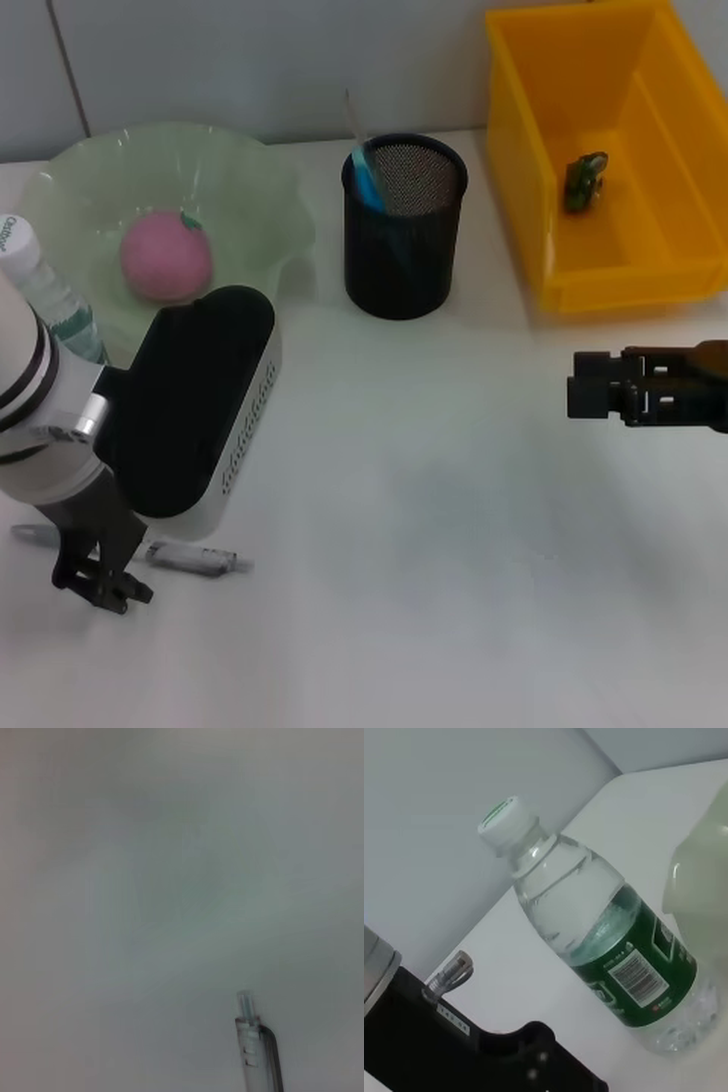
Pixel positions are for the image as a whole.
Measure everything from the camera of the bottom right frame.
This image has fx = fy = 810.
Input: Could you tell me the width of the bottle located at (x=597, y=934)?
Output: 5.8 centimeters
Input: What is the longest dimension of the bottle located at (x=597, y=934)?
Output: 18.0 centimeters
